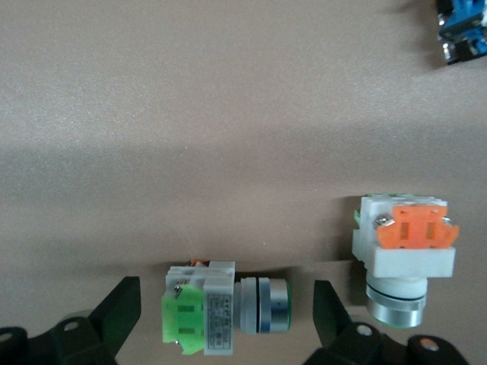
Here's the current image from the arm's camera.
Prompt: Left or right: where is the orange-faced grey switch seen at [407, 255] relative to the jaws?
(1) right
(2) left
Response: 1

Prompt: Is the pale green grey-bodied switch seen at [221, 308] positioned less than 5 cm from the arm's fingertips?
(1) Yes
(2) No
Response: 1

